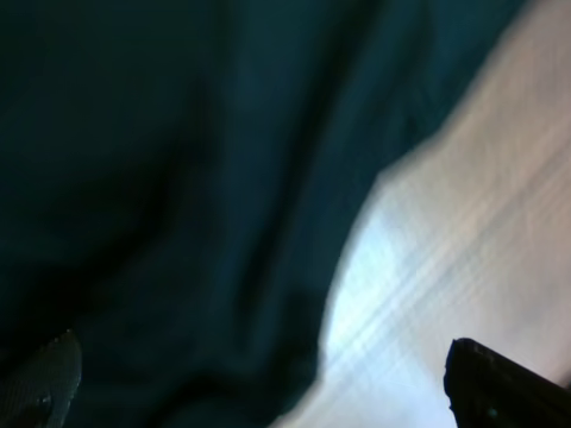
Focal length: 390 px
[request] Whether the cloth seen at 138,150 is to the gripper's right.
1: No
2: Yes
[reply] 1
[request] What is the remaining forward travel for the fingers to reach the cloth seen at 138,150?
1: 4.5 inches
2: 8.4 inches
3: 29.2 inches
4: 15.7 inches
[reply] 1
